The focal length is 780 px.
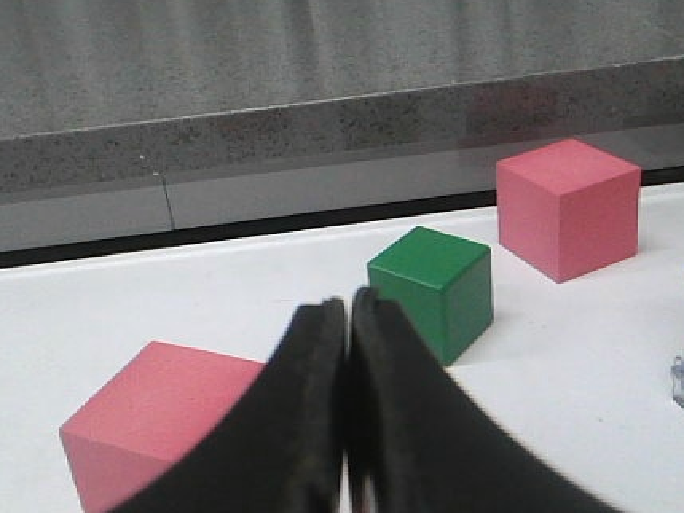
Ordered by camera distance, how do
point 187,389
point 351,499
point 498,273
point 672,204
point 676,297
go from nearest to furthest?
point 351,499, point 187,389, point 676,297, point 498,273, point 672,204

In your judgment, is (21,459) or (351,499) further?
(21,459)

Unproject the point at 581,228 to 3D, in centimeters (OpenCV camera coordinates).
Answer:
(14.0, -1.7, 45.9)

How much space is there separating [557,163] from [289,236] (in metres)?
0.193

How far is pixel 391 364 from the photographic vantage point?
0.099 meters

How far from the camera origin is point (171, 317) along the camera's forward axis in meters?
0.487

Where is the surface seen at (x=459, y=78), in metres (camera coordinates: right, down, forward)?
(0.080, -0.121, 0.522)

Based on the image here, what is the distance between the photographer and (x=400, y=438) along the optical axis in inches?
3.16

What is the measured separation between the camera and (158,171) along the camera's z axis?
0.532 meters

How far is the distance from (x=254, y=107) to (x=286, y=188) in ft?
0.221

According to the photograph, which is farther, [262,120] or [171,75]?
[171,75]

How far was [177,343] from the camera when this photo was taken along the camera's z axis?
1.520ft

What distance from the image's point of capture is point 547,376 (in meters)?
0.403

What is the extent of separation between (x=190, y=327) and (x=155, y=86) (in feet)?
0.682

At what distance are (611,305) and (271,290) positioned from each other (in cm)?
20.4

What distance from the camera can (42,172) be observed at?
52.8cm

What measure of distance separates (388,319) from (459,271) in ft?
0.968

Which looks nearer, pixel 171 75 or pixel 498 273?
pixel 498 273

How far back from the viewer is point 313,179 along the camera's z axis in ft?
1.809

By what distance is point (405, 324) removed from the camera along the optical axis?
11.2 centimetres

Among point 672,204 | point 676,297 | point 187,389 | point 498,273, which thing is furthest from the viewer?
point 672,204

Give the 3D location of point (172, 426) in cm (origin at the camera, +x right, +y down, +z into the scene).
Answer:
(-6.4, 6.4, 30.9)

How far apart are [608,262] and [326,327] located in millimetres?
402
